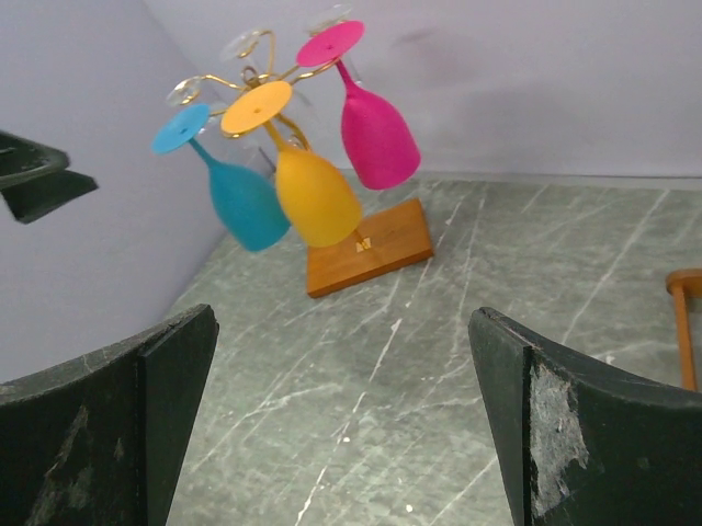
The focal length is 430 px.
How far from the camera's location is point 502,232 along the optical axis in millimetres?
623

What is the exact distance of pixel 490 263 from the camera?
1.971 ft

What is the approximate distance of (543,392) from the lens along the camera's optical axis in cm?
9.5

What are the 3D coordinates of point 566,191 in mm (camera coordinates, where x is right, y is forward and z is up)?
(299, 619, 99)

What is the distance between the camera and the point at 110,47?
74.1 centimetres

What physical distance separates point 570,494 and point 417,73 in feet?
2.108

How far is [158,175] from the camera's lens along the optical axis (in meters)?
0.837

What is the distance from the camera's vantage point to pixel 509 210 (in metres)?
0.642

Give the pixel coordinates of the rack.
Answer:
(260, 83)

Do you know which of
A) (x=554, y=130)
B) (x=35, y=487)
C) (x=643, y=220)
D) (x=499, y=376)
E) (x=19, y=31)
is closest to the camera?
(x=35, y=487)

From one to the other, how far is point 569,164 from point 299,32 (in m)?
0.458

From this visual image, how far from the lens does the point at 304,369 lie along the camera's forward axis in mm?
630

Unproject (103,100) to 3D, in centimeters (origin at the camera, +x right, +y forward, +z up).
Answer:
(-44.6, 74.5, 27.9)

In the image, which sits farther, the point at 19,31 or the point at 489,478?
the point at 19,31

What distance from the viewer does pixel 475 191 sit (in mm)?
699

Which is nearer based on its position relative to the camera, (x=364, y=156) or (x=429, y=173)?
(x=364, y=156)

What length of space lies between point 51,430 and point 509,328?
0.104 meters

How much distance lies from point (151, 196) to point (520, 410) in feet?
2.837
